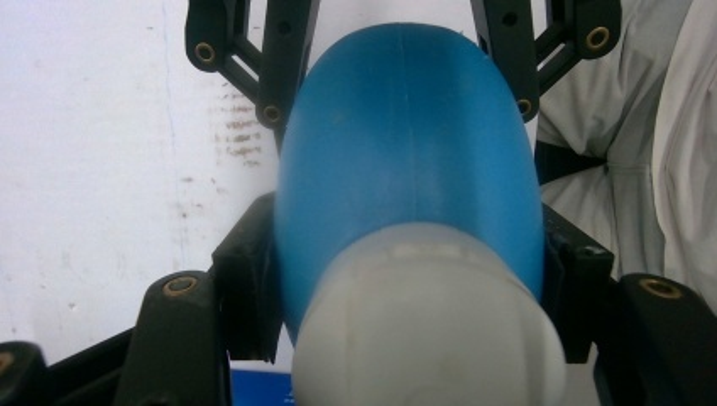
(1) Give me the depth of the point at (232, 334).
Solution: Roughly 3.0 inches from the viewpoint.
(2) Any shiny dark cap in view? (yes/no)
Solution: no
